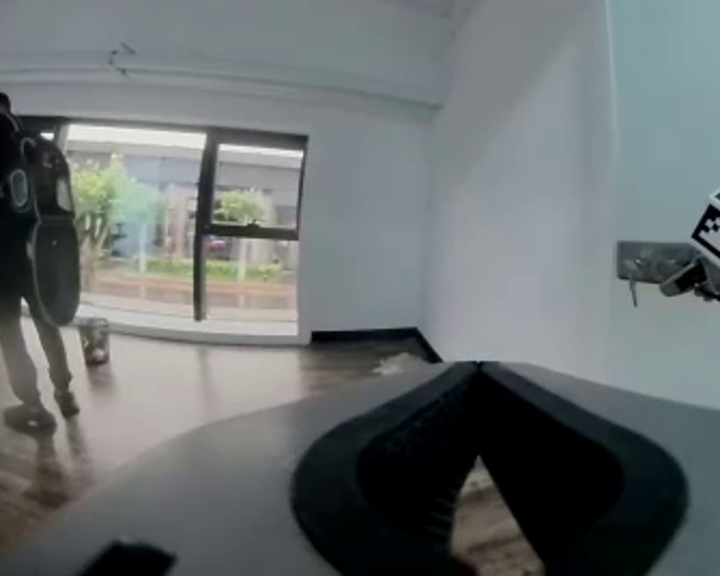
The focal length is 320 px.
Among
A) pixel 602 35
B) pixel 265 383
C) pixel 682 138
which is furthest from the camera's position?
pixel 265 383

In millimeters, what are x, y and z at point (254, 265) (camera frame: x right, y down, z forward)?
(-934, -177, 3010)

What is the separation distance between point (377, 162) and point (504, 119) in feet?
4.770

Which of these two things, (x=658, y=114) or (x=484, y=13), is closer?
(x=658, y=114)

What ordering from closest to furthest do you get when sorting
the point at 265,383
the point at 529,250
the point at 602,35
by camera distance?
the point at 602,35
the point at 529,250
the point at 265,383

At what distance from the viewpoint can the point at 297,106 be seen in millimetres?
2502

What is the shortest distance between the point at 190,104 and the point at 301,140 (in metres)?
1.023

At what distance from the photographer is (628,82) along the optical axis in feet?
1.366

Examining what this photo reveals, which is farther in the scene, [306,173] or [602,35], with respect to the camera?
[306,173]

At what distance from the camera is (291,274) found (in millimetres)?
3041

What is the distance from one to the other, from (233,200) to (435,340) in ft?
6.765

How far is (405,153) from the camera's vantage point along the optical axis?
2625 millimetres

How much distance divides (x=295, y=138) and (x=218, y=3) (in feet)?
4.450

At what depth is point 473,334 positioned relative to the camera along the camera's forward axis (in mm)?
1813

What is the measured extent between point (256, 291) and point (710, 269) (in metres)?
3.122

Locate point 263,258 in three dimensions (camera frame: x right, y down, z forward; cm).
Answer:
(-85.7, -23.5, 299.8)

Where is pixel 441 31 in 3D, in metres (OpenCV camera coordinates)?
(0.586, -2.251, 2.225)

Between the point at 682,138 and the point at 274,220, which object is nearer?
the point at 682,138

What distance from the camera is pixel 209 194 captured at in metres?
2.827

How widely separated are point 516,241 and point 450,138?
1172mm

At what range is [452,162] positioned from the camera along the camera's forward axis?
2031 mm

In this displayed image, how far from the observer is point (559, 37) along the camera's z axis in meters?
0.828

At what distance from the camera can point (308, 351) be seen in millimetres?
2793
